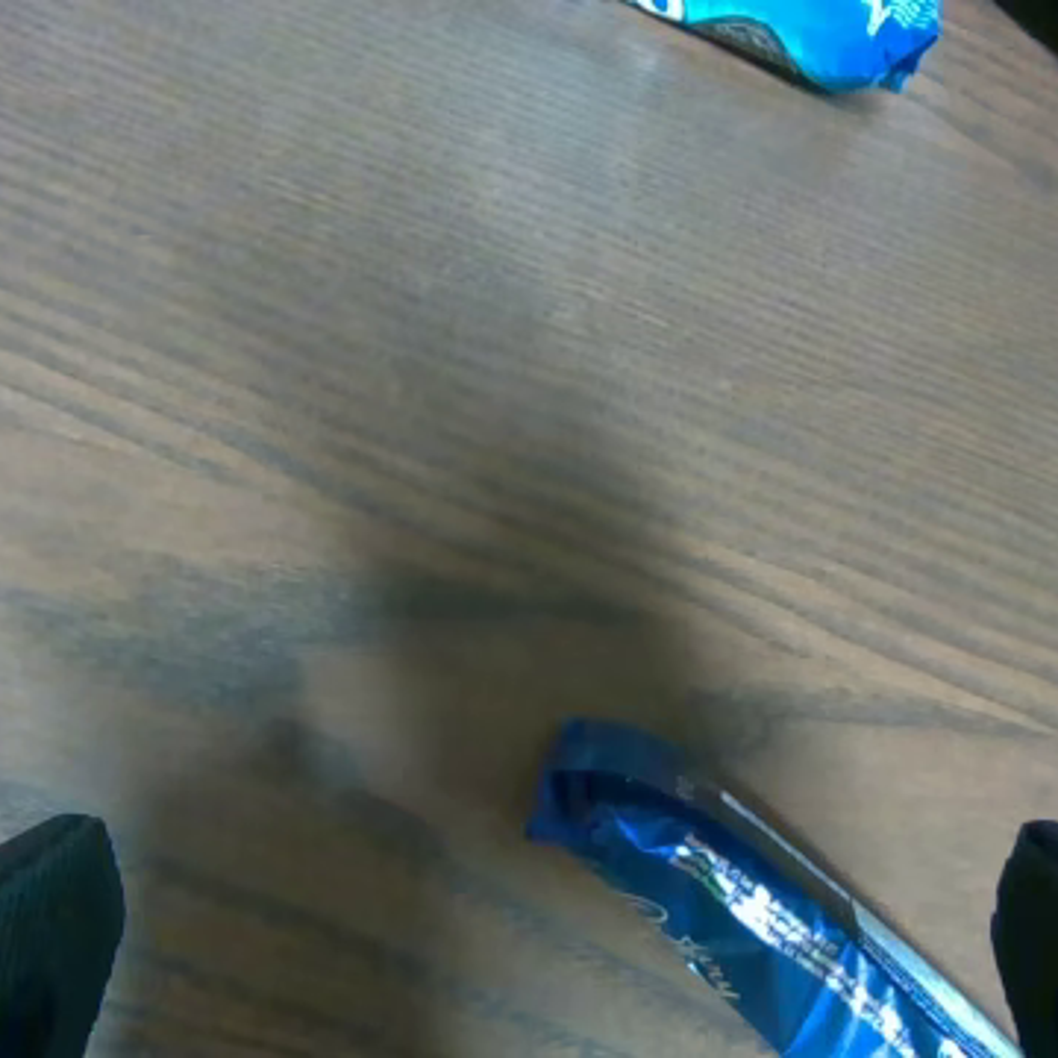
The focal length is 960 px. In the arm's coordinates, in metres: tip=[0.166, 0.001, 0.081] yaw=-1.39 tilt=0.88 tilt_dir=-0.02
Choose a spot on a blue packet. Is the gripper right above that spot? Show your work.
Blue packet: pixel (780, 941)
Spot straight below the gripper: (422, 897)
Gap right in the image ≈ 0.063 m
Gap up in the image ≈ -0.006 m
Image right, in the arm's axes = (cos(yaw), sin(yaw)) = (cos(-1.39), sin(-1.39)) = (0.180, -0.984)
Image up, in the arm's axes = (-sin(yaw), cos(yaw)) = (0.984, 0.180)
Move = gap right × image right + gap up × image up = 0.063 × (0.180, -0.984) + (-0.006) × (0.984, 0.180) = (0.005, -0.063) m
Goal = tip + move = (0.166, 0.001) + (0.005, -0.063) = (0.171, -0.062) m
Distance to move = √(0.005² + (-0.063)²) = 0.063 m
Lined up (within 0.02 m)? 0.063 ≥ 0.02, so no
